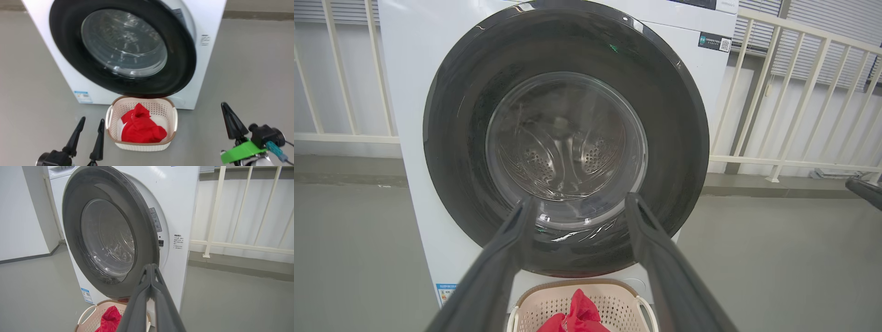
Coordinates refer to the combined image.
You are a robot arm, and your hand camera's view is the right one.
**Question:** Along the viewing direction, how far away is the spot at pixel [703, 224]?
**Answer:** about 47.7 inches

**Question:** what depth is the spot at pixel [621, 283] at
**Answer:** about 21.5 inches

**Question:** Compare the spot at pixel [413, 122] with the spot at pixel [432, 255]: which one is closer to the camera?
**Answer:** the spot at pixel [413, 122]

